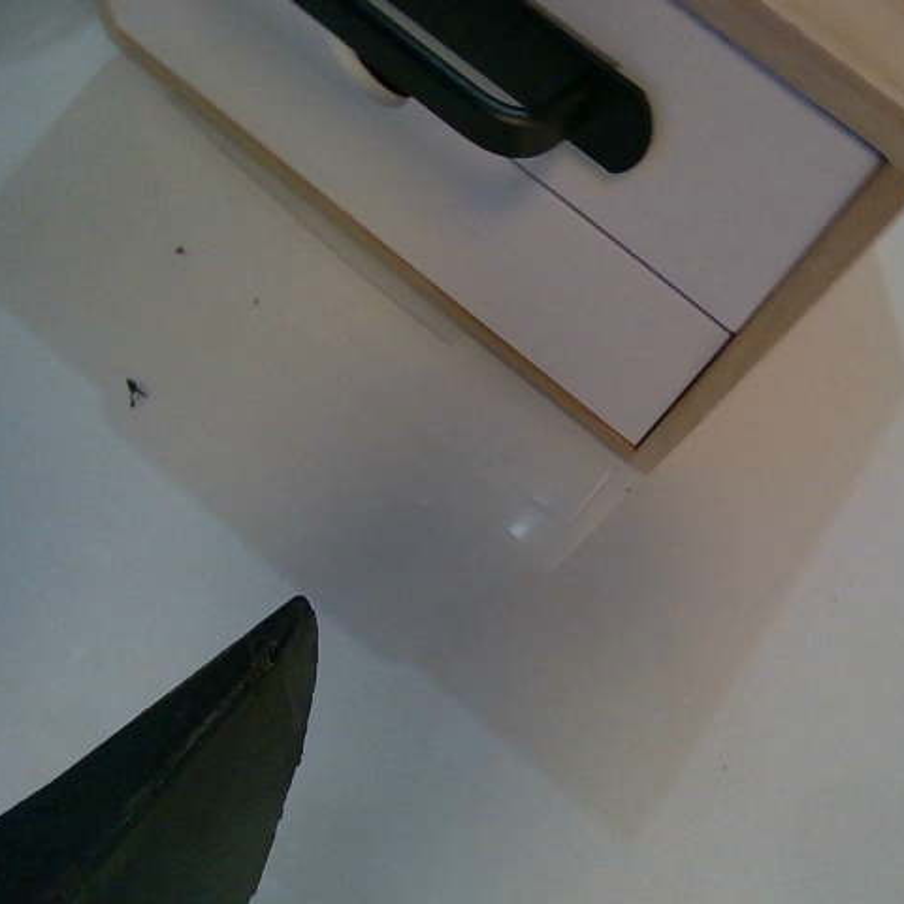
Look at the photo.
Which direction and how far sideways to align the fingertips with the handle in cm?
left 0.7 cm
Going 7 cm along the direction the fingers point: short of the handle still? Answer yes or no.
yes
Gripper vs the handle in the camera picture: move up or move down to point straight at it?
up
